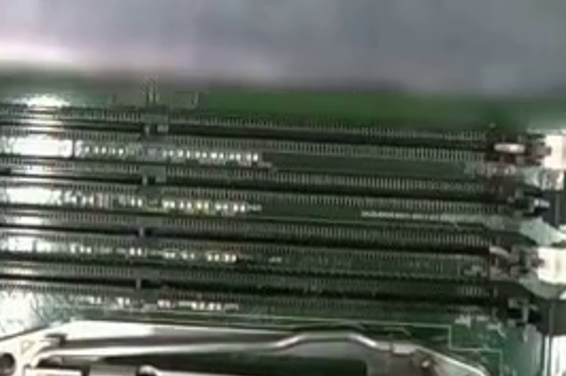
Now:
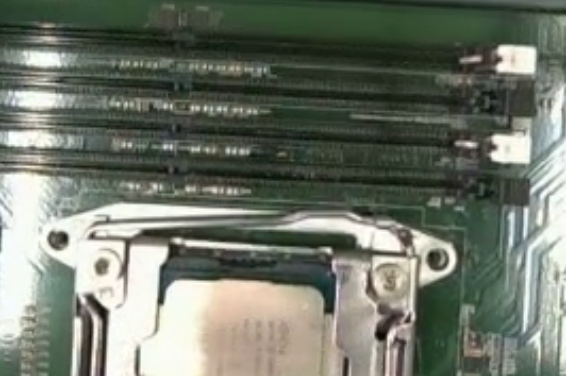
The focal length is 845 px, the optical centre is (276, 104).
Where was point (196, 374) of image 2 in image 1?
out of view
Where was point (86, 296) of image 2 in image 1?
out of view
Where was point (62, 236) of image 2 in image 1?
[7, 360]
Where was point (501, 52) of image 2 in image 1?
[549, 142]
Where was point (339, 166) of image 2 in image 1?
[347, 277]
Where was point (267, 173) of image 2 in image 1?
[258, 285]
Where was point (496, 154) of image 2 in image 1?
[544, 270]
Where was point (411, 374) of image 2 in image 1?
out of view
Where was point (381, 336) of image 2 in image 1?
out of view
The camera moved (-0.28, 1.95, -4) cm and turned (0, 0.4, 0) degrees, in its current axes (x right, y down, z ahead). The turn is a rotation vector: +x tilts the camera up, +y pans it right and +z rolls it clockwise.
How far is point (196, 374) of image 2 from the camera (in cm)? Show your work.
In image 1: out of view, so can't triangulate
Depth by eye ~ 20.5 cm
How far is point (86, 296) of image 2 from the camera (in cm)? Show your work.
In image 1: out of view, so can't triangulate
Depth by eye ~ 20.8 cm
